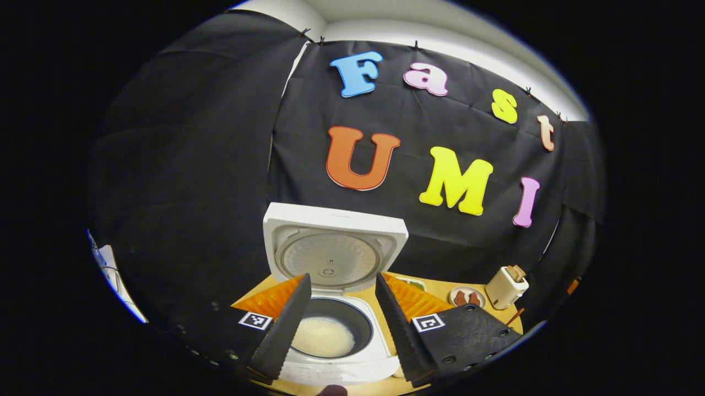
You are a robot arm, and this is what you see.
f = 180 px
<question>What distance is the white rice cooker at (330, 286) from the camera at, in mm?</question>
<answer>330 millimetres</answer>
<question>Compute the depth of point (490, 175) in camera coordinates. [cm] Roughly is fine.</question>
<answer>61 centimetres</answer>
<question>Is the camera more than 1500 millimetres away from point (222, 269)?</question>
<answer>No</answer>
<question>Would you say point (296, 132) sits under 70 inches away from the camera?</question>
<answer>Yes</answer>
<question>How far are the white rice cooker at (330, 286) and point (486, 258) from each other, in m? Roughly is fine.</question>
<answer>0.79 metres</answer>
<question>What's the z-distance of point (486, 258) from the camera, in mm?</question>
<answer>645 millimetres</answer>
